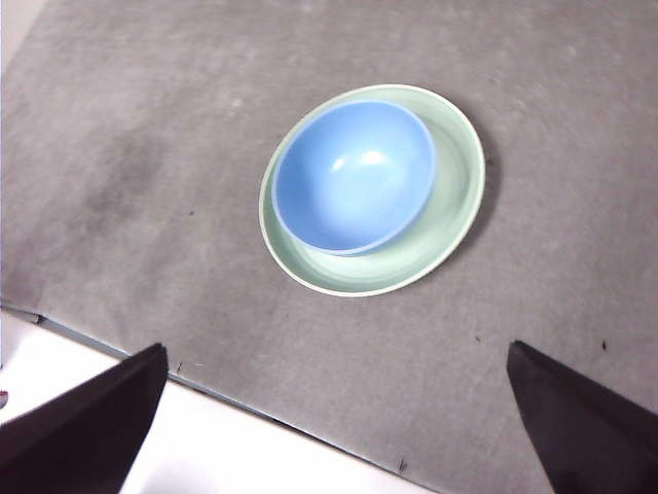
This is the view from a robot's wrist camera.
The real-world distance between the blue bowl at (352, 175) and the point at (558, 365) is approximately 345 mm.
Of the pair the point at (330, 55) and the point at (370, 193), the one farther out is the point at (330, 55).
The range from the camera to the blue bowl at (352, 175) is 436 mm.
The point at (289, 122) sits 491 mm from the camera.
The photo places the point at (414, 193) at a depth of 399 mm.
